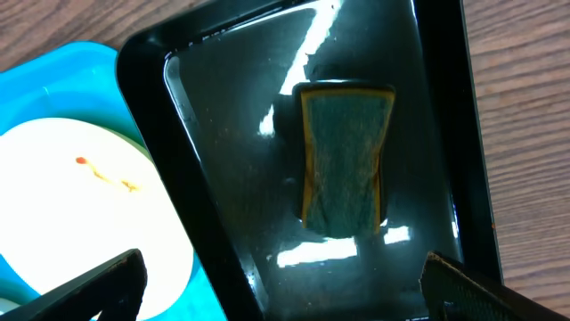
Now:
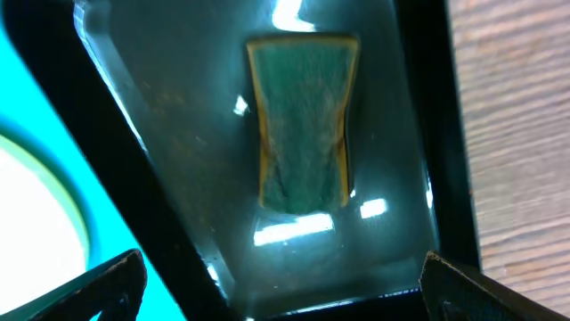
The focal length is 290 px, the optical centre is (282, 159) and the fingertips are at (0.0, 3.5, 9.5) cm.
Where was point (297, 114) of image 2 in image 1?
[340, 152]
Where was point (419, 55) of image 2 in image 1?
[446, 106]
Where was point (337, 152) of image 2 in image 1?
[373, 185]
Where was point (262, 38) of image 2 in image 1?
[312, 88]
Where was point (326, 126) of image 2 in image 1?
[364, 163]
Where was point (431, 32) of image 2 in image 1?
[456, 90]
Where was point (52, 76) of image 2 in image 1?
[143, 112]
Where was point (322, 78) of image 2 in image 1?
[364, 124]
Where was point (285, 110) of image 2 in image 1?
[330, 148]
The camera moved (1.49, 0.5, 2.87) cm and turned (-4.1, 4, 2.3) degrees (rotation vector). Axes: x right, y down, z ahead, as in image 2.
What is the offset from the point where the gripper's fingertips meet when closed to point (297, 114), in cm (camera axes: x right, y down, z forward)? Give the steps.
Match in image 1: (340, 152)
Lens distortion: small
Corrected for the turn = (340, 152) rotated by (4.1, -4, -2.3) degrees = (319, 129)
Parallax in x = 319 - 297 = 22 px
Pixels from centre = 319 - 282 = 37 px
Depth = (focal length * move right - pixels from centre * move ahead) / parallax = (290 * 1.49 - 37 * 2.87) / 22 = (432.1 - 106.19) / 22 = 325.91 / 22 = 14.8 cm
Right of the camera = (x - centre x) * depth / focal length = (297 - 282) * 14.8 / 290 = 0.8 cm
Down from the camera = (y - centre y) * depth / focal length = (114 - 159) * 14.8 / 290 = -2.3 cm
Offset = (right, down, depth) - fingertips = (0.8, -2.3, 14.8) - (0.0, 3.5, 9.5) = (0.8, -5.8, 5.3) cm
Between the fingers? no
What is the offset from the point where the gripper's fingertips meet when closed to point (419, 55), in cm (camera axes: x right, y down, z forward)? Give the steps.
Match in image 1: (446, 106)
Lens distortion: small
Corrected for the turn = (446, 106) rotated by (4.1, -4, -2.3) degrees = (420, 80)
Parallax in y = 80 - 55 = 25 px
Pixels from centre = 80 - 159 = -79 px
Depth = (focal length * move down - pixels from centre * move ahead) / parallax = (290 * 0.5 - (-79) * 2.87) / 25 = (145 - (-226.73)) / 25 = 371.73 / 25 = 14.9 cm
Right of the camera = (x - centre x) * depth / focal length = (419 - 282) * 14.9 / 290 = 7.0 cm
Down from the camera = (y - centre y) * depth / focal length = (55 - 159) * 14.9 / 290 = -5.3 cm
Offset = (right, down, depth) - fingertips = (7.0, -5.3, 14.9) - (0.0, 3.5, 9.5) = (7.0, -8.8, 5.4) cm
Between the fingers? no
